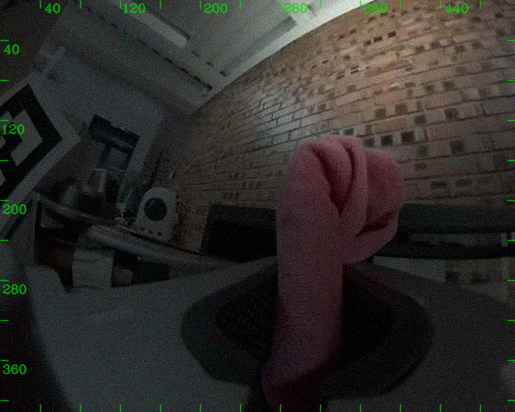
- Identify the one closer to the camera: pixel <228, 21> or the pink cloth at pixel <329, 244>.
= pink cloth at pixel <329, 244>
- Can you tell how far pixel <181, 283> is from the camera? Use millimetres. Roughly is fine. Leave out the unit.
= 75
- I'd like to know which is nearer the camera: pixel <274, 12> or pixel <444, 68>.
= pixel <444, 68>
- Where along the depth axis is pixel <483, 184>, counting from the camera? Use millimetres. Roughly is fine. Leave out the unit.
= 250
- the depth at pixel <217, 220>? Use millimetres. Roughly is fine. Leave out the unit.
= 434
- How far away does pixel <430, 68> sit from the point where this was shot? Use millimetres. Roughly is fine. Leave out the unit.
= 355
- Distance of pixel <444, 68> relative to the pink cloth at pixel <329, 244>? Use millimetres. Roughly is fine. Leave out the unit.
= 783
